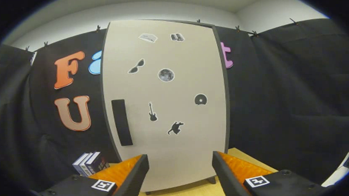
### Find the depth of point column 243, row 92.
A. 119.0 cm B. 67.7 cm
A

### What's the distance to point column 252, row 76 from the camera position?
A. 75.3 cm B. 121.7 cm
B

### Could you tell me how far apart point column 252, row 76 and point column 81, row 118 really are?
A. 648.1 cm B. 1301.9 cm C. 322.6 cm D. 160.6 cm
D

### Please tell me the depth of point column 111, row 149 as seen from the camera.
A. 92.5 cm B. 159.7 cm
A

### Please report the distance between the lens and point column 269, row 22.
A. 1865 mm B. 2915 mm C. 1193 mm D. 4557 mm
C

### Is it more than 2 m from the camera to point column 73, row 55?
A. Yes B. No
B

